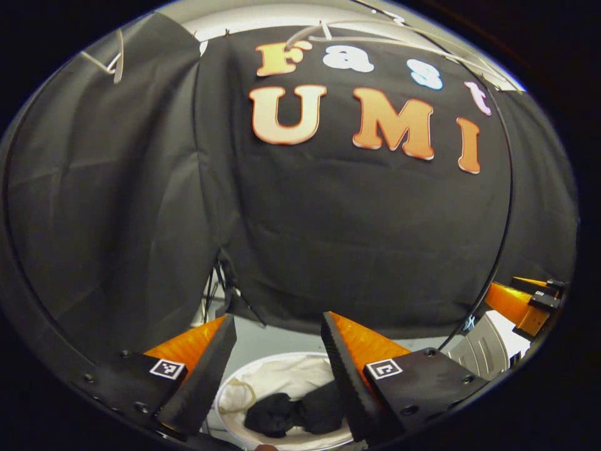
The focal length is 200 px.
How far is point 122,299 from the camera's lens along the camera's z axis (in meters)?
0.48

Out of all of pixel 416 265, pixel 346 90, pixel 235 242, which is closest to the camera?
pixel 346 90

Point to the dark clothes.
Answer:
[292,413]

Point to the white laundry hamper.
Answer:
(280,376)

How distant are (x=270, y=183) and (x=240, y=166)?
0.17 metres

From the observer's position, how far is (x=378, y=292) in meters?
0.94

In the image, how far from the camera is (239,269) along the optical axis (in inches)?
41.52

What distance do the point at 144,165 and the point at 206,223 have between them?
0.45m

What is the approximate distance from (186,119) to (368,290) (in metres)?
1.29

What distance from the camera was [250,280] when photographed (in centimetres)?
108.6

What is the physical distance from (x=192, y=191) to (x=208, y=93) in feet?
1.88

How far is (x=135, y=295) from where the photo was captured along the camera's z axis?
54.9 centimetres

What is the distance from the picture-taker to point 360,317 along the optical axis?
1020 millimetres

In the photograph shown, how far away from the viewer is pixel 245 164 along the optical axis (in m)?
0.84

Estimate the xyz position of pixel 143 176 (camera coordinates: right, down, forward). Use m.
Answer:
(-0.572, -0.212, 0.553)

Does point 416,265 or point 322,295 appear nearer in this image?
point 416,265

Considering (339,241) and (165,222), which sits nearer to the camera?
(165,222)

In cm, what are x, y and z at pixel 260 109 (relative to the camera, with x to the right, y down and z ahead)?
(-16.0, -56.8, 72.0)

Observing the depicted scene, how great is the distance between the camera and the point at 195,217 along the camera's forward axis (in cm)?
82.9
